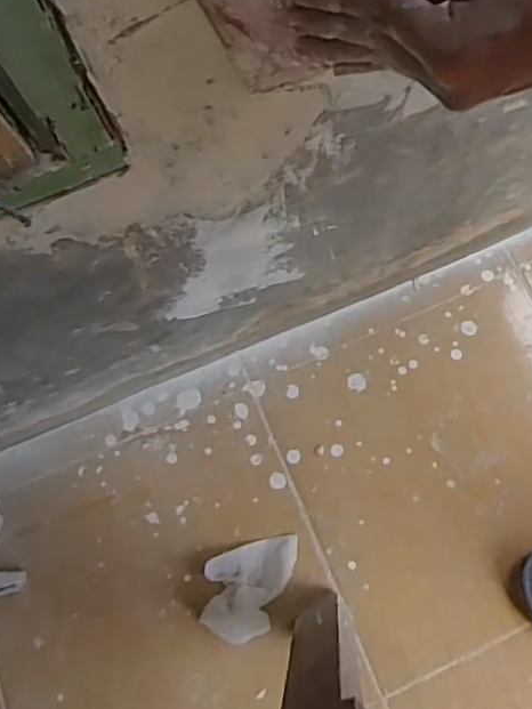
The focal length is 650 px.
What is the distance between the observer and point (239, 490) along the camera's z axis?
83.3cm

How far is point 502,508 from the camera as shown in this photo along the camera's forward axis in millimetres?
788

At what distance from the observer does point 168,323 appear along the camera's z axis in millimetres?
696

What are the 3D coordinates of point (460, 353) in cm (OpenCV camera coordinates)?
(26.0, -0.2, 85.2)

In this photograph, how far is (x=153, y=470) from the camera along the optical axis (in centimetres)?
84.8

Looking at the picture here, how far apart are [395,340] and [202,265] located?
35.8 centimetres

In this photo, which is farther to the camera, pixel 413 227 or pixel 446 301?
pixel 446 301

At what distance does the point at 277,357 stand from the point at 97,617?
377 millimetres

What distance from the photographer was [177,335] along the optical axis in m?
0.738

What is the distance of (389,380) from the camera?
0.851 m

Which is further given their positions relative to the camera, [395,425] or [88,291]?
[395,425]

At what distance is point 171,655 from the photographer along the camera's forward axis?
0.791m

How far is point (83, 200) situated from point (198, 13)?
16.0cm

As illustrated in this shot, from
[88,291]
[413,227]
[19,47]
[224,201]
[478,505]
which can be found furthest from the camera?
[478,505]

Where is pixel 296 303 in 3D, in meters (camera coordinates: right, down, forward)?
(0.038, -0.064, 0.794)

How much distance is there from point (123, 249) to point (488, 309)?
1.756 ft

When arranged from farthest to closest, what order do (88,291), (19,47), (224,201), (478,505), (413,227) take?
(478,505) → (413,227) → (88,291) → (224,201) → (19,47)

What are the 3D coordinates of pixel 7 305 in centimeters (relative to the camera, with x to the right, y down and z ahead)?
(-20.3, -4.0, 53.3)

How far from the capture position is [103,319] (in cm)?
62.8

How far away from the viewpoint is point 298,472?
83.3 centimetres

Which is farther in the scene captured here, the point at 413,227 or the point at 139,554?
the point at 139,554

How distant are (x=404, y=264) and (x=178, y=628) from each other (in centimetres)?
51.8

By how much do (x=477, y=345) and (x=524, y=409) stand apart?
0.334ft
